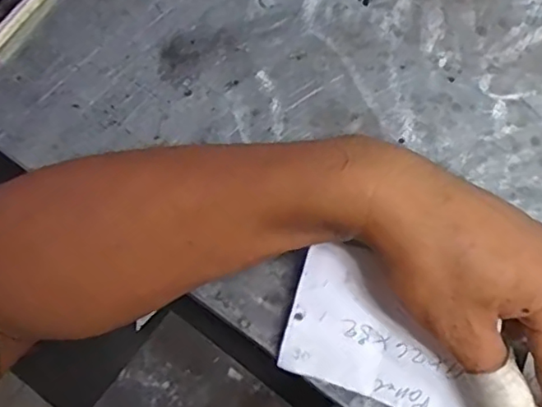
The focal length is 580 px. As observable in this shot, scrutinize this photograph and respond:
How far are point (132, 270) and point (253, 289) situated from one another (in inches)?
3.29

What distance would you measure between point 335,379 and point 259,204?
11.2cm

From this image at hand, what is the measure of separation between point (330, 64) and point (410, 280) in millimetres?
188

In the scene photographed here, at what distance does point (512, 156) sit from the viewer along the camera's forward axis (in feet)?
1.16

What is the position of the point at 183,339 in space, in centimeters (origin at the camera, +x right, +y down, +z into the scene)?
(-15.0, 23.5, 104.0)

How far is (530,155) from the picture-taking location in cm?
35.1

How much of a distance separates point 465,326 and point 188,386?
837 mm

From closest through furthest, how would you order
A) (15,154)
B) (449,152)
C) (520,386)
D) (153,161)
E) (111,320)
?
1. (520,386)
2. (153,161)
3. (111,320)
4. (449,152)
5. (15,154)

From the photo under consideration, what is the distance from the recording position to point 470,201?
0.841 ft

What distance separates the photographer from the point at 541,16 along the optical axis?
1.236 feet

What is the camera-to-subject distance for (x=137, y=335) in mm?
1052

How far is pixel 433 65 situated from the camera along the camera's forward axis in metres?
0.38

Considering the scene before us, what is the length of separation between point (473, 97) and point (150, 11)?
0.24 meters

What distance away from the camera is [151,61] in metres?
0.41

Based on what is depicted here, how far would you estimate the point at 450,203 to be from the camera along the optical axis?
0.25 meters

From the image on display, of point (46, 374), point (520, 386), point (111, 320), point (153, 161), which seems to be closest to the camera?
point (520, 386)

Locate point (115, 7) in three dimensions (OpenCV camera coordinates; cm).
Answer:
(-11.3, -14.3, 42.9)

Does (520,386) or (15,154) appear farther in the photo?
(15,154)

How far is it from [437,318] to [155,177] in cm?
14.7

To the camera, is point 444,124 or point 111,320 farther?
point 444,124

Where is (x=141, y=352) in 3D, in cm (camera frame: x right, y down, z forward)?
(-22.2, 25.6, 104.0)

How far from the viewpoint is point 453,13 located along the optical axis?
0.39 metres

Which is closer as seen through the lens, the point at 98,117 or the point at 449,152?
the point at 449,152
